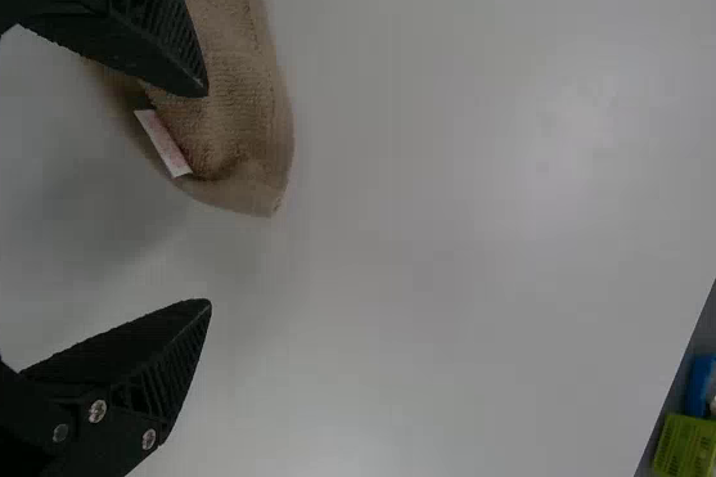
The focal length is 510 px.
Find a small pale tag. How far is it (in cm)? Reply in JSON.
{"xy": [162, 142], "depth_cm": 20.6}
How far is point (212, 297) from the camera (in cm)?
21.3
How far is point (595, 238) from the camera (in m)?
0.330
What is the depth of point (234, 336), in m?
0.217
